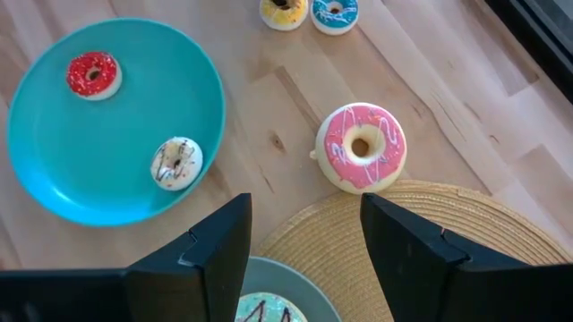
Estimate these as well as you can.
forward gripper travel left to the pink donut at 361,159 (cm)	14.7
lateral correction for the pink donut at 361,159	right
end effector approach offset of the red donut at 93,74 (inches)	7.8
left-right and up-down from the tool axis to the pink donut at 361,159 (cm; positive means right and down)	(5.6, 3.4)
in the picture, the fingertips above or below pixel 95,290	above
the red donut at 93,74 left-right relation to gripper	left
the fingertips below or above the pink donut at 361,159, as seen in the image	below
